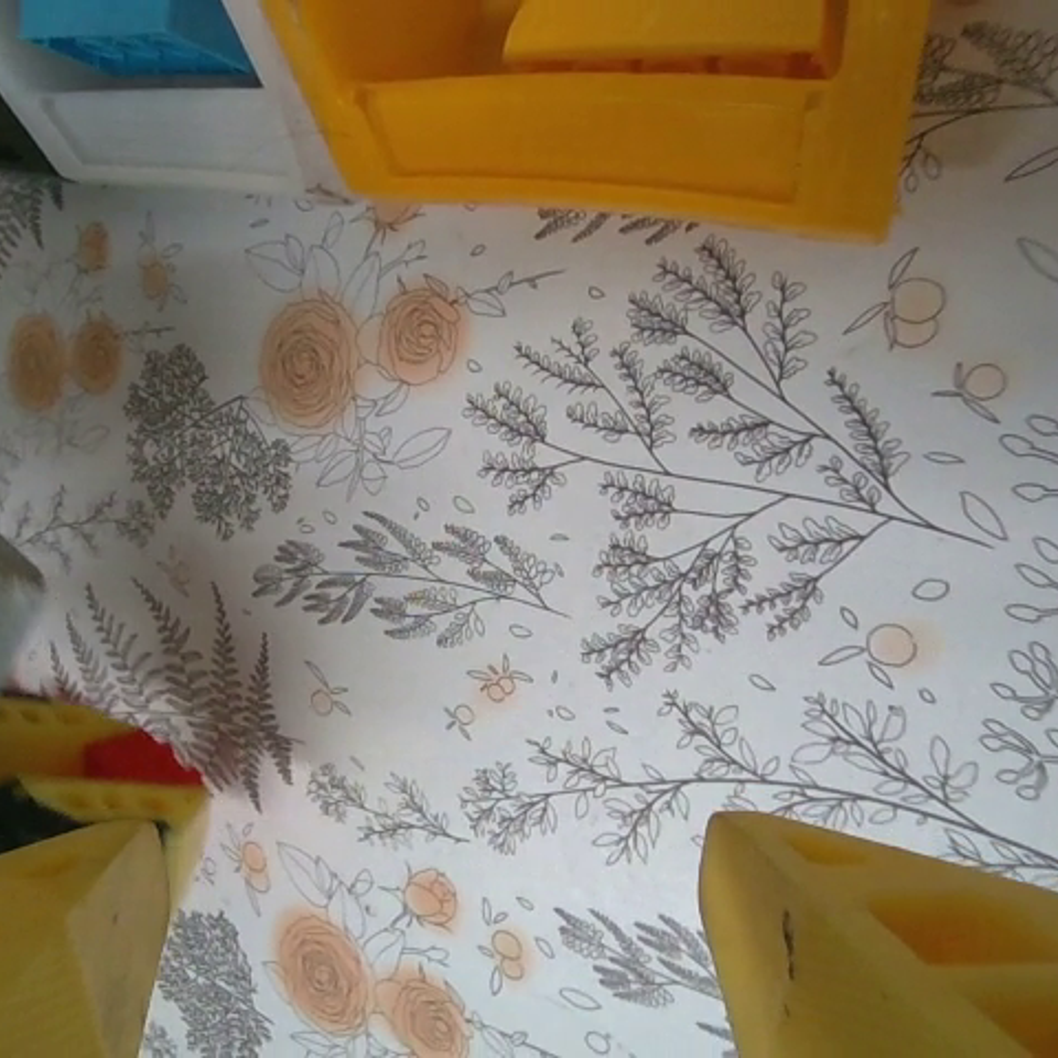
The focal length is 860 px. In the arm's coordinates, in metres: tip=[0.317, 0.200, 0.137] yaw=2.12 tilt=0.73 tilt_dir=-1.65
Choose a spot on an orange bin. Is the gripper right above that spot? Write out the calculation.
Orange bin: pixel (594, 137)
Spot straight below the gripper: (750, 666)
Offset right in the image ≈ -0.016 m
Offset up in the image ≈ 0.108 m
Image right, in the arm's axes = (cos(yaw), sin(yaw)) = (cos(2.12), sin(2.12)) = (-0.522, 0.853)
Image up, in the arm's axes = (-sin(yaw), cos(yaw)) = (-0.853, -0.522)
Move = offset right × image right + offset up × image up = -0.016 × (-0.522, 0.853) + 0.108 × (-0.853, -0.522) = (-0.084, -0.070) m
Target = tip + move = (0.317, 0.200) + (-0.084, -0.070) = (0.233, 0.130) m
Distance to move = √((-0.084)² + (-0.070)²) = 0.109 m
Lined up (within 0.02 m)? 0.109 ≥ 0.02, so no
